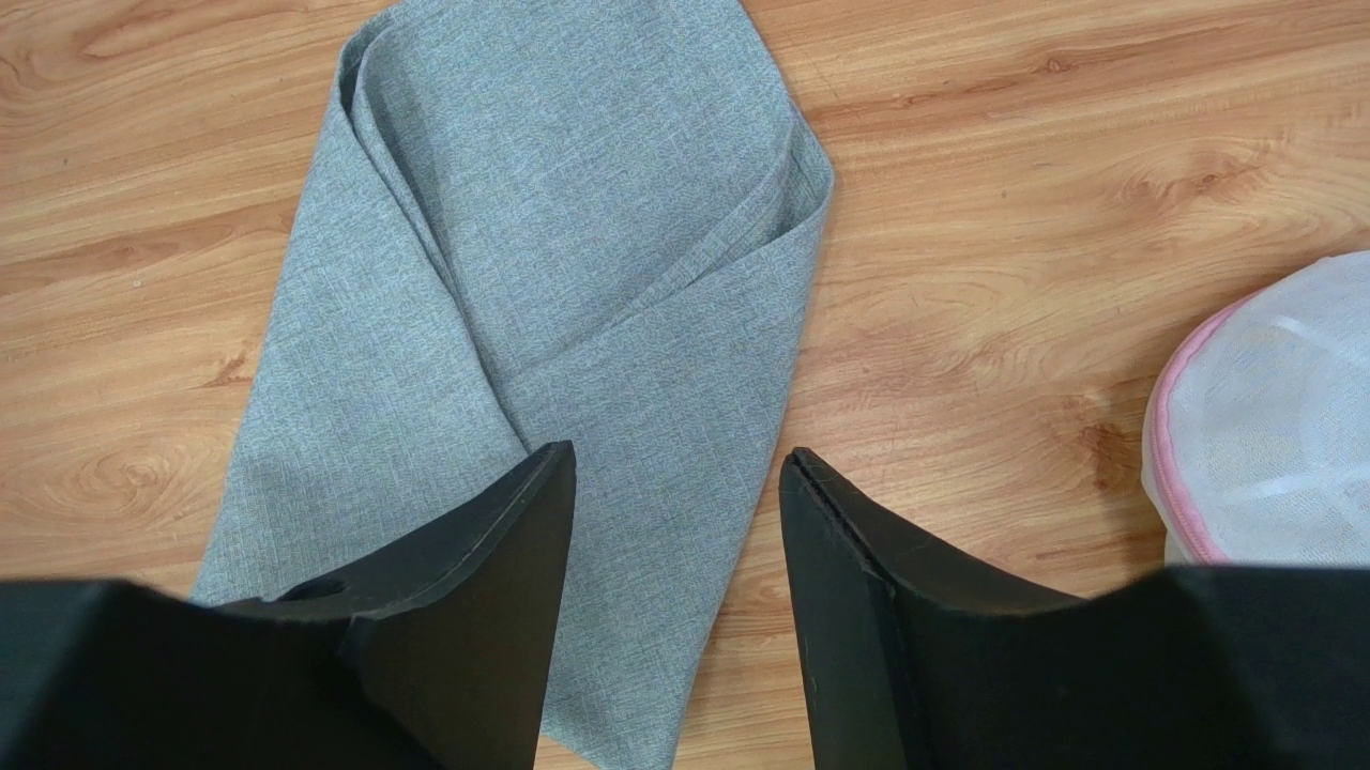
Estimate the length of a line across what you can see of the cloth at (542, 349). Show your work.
Actual size: about 21.5 cm
Endpoints: (280, 278), (781, 414)
Size in the image = sqrt((781 - 280)^2 + (414 - 278)^2) = 519 px
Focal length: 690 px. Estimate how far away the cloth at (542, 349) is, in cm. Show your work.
Distance from the camera = focal length * actual size / size in the image = 690 * 21.5 / 519 = 28.6 cm
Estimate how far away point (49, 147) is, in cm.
30.9
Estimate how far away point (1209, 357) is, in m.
0.232
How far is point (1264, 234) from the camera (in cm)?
25.2
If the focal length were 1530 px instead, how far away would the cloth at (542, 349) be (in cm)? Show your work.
Distance from the camera = focal length * actual size / size in the image = 1530 * 21.5 / 519 = 63.4 cm
